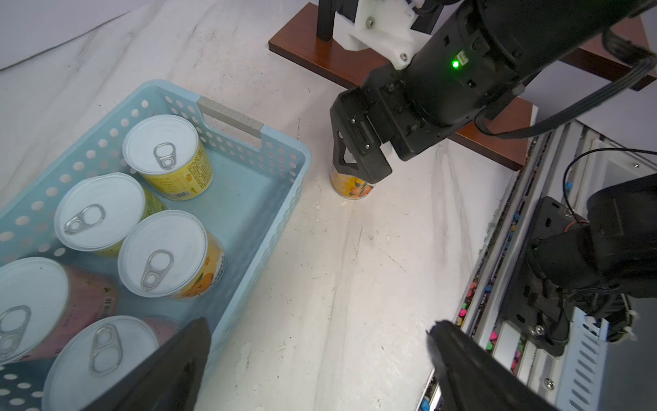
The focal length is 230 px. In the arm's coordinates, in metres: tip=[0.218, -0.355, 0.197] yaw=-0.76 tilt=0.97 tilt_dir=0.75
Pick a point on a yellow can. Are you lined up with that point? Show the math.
Yellow can: pixel (163, 147)
Where the gripper would land if lowered vertically: (308, 334)
Gap right in the image ≈ -0.167 m
Gap up in the image ≈ 0.171 m
Image right, in the arm's axes = (cos(yaw), sin(yaw)) = (cos(-0.76), sin(-0.76)) = (0.725, -0.689)
Image up, in the arm's axes = (-sin(yaw), cos(yaw)) = (0.689, 0.725)
Move = gap right × image right + gap up × image up = -0.167 × (0.725, -0.689) + 0.171 × (0.689, 0.725) = (-0.003, 0.239) m
Goal = tip + move = (0.218, -0.355) + (-0.003, 0.239) = (0.215, -0.116) m
Distance to move = √((-0.003)² + 0.239²) = 0.239 m
Lined up (within 0.02 m)? 0.239 ≥ 0.02, so no
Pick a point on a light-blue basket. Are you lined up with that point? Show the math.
Light-blue basket: pixel (247, 203)
Where the gripper would land if lowered vertically: (308, 334)
Gap right in the image ≈ -0.084 m
Gap up in the image ≈ 0.144 m
Image right, in the arm's axes = (cos(yaw), sin(yaw)) = (cos(-0.76), sin(-0.76)) = (0.725, -0.689)
Image up, in the arm's axes = (-sin(yaw), cos(yaw)) = (0.689, 0.725)
Move = gap right × image right + gap up × image up = -0.084 × (0.725, -0.689) + 0.144 × (0.689, 0.725) = (0.038, 0.162) m
Goal = tip + move = (0.218, -0.355) + (0.038, 0.162) = (0.256, -0.193) m
Distance to move = √(0.038² + 0.162²) = 0.166 m
Lined up (within 0.02 m)? 0.166 ≥ 0.02, so no
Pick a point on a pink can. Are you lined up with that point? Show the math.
Pink can: pixel (53, 298)
Where the gripper would land if lowered vertically: (308, 334)
Gap right in the image ≈ -0.212 m
Gap up in the image ≈ 0.026 m
Image right, in the arm's axes = (cos(yaw), sin(yaw)) = (cos(-0.76), sin(-0.76)) = (0.725, -0.689)
Image up, in the arm's axes = (-sin(yaw), cos(yaw)) = (0.689, 0.725)
Move = gap right × image right + gap up × image up = -0.212 × (0.725, -0.689) + 0.026 × (0.689, 0.725) = (-0.136, 0.165) m
Goal = tip + move = (0.218, -0.355) + (-0.136, 0.165) = (0.082, -0.190) m
Distance to move = √((-0.136)² + 0.165²) = 0.214 m
Lined up (within 0.02 m)? 0.214 ≥ 0.02, so no
